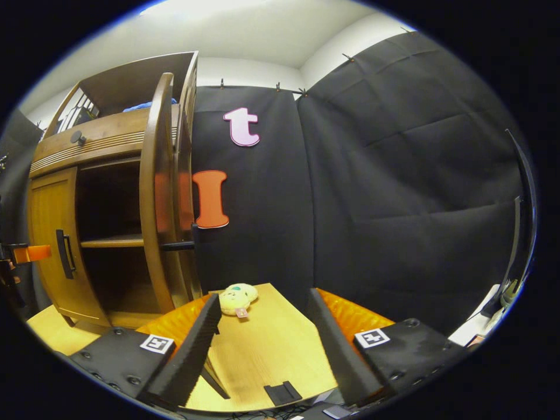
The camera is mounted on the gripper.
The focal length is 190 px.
The small plush toy at (236,297) or the light wooden table at (269,350), which one's closer?
Answer: light wooden table
What is the distance between the small plush toy at (236,297) and point (247,171), measured point to point (centimeters)? Number only.
Answer: 75.6
Compute the depth of point (247,171) in camera coordinates. Give it in centimeters. Number only.
Answer: 103.7
Which one's further back, point (198,84) or point (398,228)?
Answer: point (198,84)
Find the depth of point (362,241). Give it in centimeters. Number only.
Answer: 82.6
dist the light wooden table at (269,350) to point (362,241) (centimeters)? Number only.
Answer: 66.3
depth of point (198,92)
Give it in centimeters. Number only.
Answer: 94.2
